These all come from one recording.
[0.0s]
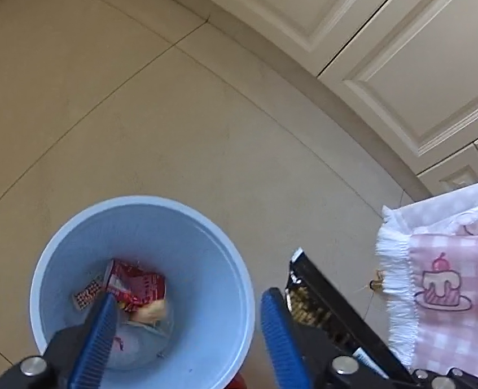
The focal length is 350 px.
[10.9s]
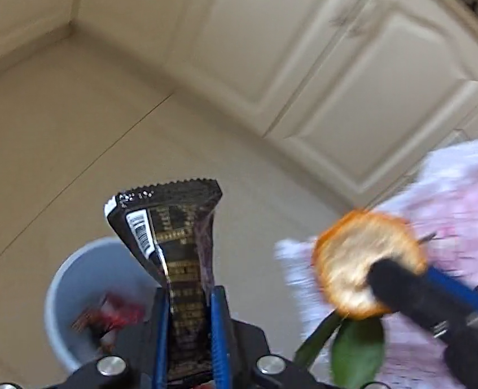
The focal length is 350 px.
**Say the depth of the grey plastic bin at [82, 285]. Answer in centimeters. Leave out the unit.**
55.1

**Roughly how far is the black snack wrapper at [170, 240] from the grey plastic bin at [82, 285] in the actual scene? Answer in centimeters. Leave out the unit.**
51.4

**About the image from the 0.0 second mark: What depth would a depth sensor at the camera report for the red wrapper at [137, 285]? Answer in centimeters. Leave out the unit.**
52.3

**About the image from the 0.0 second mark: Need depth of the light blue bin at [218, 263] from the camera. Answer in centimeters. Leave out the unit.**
41.6

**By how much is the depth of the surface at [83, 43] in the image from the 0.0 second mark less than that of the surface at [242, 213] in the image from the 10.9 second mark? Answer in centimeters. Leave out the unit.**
27.2

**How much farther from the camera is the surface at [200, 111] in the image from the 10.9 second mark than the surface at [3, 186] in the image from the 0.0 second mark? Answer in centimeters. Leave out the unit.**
63.0

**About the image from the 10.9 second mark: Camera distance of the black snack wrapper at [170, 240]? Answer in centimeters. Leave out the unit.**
12.3

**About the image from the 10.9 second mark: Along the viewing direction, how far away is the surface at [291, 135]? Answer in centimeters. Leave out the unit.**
106.3

